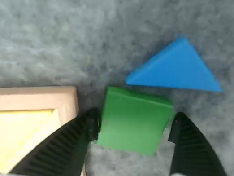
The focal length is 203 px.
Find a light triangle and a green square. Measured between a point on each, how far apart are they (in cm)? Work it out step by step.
Light triangle: pixel (173, 67), depth ~ 9.9 cm
Green square: pixel (135, 125), depth ~ 11.3 cm
Gap in the image plane ~ 3.5 cm
Depth gap = 11.3 - 9.9 = 1.4 cm
Straight-line distance = sqrt(gap in the image plane**2 + depth gap**2) = sqrt(3.5**2 + 1.4**2) = 3.8 cm
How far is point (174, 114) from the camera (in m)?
0.118
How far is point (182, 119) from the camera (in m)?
0.108
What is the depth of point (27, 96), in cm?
10.7
